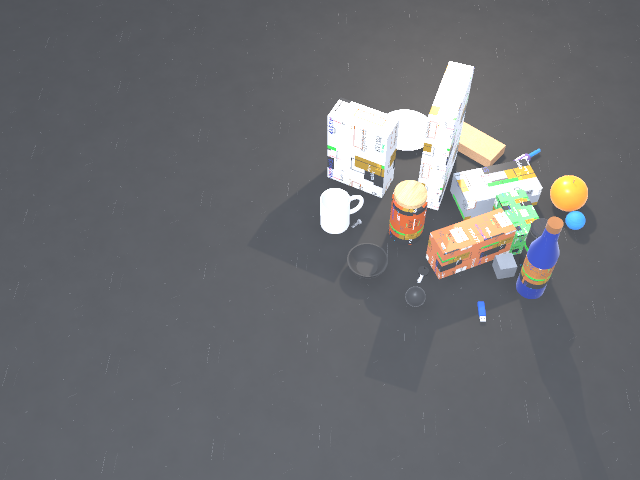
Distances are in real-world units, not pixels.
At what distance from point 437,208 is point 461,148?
19.3 centimetres

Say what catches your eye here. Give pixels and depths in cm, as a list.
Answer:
- bowl [367,260]: 171.2 cm
- box [469,243]: 162.7 cm

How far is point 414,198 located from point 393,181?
224mm

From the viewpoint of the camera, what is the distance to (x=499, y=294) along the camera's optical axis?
1664mm

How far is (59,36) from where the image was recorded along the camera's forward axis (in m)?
2.162

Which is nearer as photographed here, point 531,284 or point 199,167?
point 531,284

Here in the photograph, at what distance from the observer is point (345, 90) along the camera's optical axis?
6.662ft

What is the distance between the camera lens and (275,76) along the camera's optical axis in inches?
81.23

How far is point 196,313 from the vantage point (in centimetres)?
164.1

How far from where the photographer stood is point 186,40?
2.150m

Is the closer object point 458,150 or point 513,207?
point 513,207

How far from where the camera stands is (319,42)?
2.141 m

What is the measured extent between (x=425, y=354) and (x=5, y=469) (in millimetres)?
834

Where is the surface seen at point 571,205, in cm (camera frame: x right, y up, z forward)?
(56.5, 7.8, 174.7)

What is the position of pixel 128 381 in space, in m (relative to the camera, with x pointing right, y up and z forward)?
(-0.382, -0.282, 1.551)

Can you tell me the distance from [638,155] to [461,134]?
43.3cm

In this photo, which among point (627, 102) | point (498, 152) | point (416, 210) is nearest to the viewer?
point (416, 210)

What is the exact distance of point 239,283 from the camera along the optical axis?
168.4 cm
